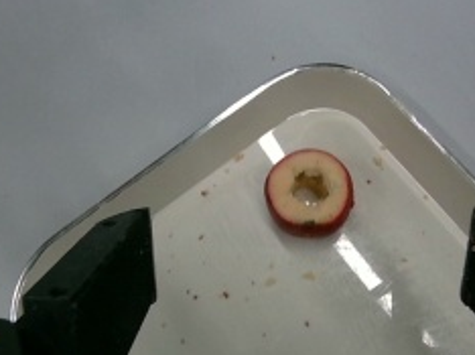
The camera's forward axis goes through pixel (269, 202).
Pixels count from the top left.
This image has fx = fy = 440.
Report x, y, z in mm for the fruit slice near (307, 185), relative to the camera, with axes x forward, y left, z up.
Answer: (147, -13, 6)
